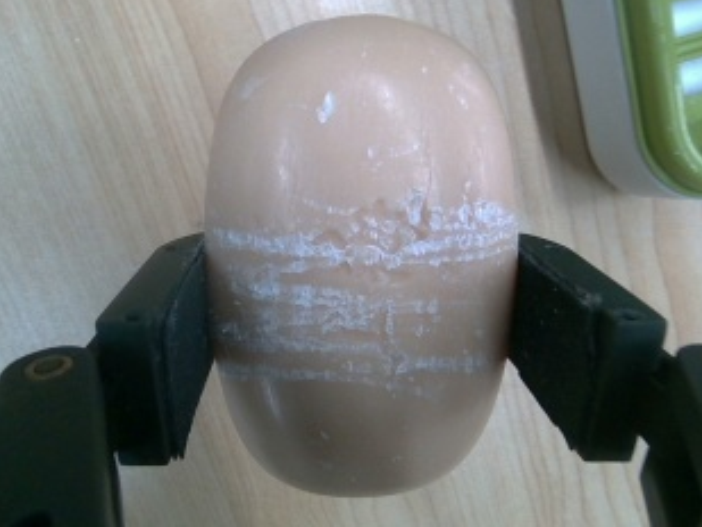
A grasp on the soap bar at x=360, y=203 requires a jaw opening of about 5.0 cm.
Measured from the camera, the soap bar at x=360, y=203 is 7.2 cm away.
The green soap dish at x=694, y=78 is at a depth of 14.4 cm.
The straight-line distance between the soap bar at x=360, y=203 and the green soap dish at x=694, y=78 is 13.3 cm.
